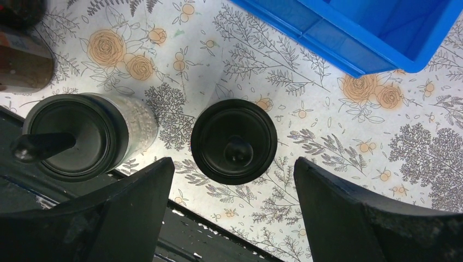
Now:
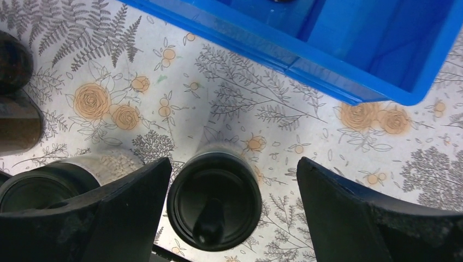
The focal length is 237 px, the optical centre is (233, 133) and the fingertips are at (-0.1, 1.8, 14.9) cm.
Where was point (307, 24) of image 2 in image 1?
out of view
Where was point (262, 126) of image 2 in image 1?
[270, 89]
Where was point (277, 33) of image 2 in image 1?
out of view
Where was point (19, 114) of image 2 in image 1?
[34, 50]
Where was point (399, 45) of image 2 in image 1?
[406, 21]
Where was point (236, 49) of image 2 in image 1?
[254, 11]
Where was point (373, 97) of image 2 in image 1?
[376, 68]
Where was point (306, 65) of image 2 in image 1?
[319, 33]
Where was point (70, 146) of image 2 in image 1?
[81, 91]
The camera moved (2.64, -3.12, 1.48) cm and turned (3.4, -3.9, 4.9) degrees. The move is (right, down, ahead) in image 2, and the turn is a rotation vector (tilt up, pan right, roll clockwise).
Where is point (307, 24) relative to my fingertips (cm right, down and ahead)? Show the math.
Same point in image 1: out of view, so can't triangulate
Depth ~ 22.4 cm
Right of the camera ~ 7.1 cm
Down from the camera ~ -10.5 cm
Offset = (right, down, depth) - fingertips = (7.1, -10.5, 22.4) - (-0.1, 1.8, 14.9) = (7.2, -12.3, 7.5) cm
Between the fingers? no
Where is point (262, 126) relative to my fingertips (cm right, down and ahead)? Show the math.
Same point in image 1: (270, 89)
Lens distortion: small
Corrected for the turn = (270, 89) rotated by (-3.4, 3.9, -4.9) degrees = (283, 99)
Parallax in y = 99 - 126 = -27 px
Pixels from centre = 99 - 133 = -34 px
Depth = (focal length * move down - pixels from centre * move ahead) / parallax = (237 * (-3.12) - (-34) * 1.48) / (-27) = (-739.44 - (-50.32)) / (-27) = -689.12 / (-27) = 25.5 cm
Right of the camera = (x - centre x) * depth / focal length = (262 - 233) * 25.5 / 237 = 3.1 cm
Down from the camera = (y - centre y) * depth / focal length = (126 - 133) * 25.5 / 237 = -0.8 cm
Offset = (right, down, depth) - fingertips = (3.1, -0.8, 25.5) - (-0.1, 1.8, 14.9) = (3.2, -2.6, 10.6) cm
Between the fingers? no
